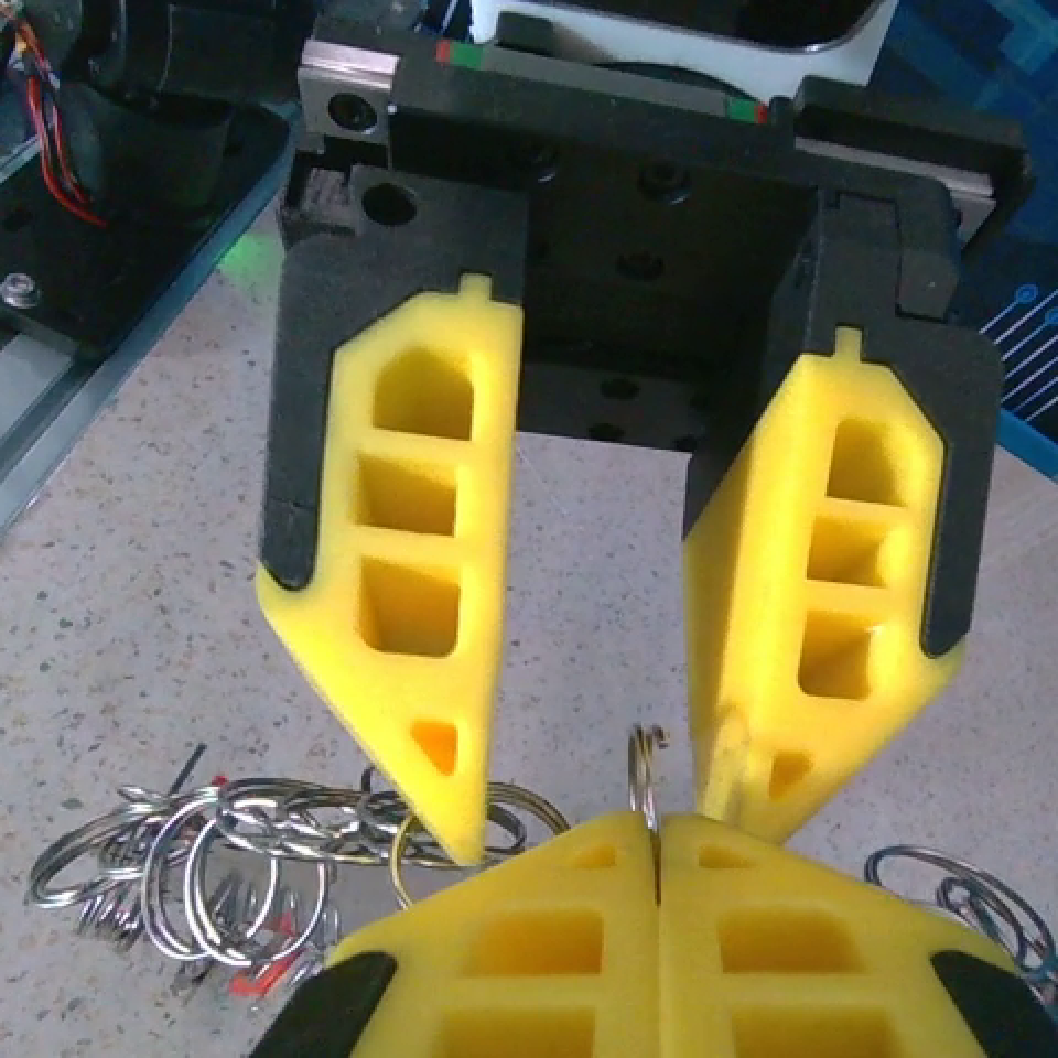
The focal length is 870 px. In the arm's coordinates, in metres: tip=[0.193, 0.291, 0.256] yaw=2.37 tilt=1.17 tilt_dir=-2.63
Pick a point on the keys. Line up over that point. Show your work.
Keys: at (270, 964)
Where the gripper would land: (216, 1051)
Offset right in the image ≈ 0.009 m
Offset up in the image ≈ 0.024 m
Image right, in the arm's axes = (cos(yaw), sin(yaw)) = (cos(2.37), sin(2.37)) = (-0.717, 0.697)
Image up, in the arm's axes = (-sin(yaw), cos(yaw)) = (-0.697, -0.717)
Move = offset right * image right + offset up * image up = 0.009 * (-0.717, 0.697) + 0.024 * (-0.697, -0.717) = (-0.023, -0.011) m
Target = tip + move = (0.193, 0.291) + (-0.023, -0.011) = (0.170, 0.280) m
Distance to move = sqrt((-0.023)^2 + (-0.011)^2) = 0.025 m
Lined up to begin with (within 0.02 m)? 0.025 >= 0.02, so no
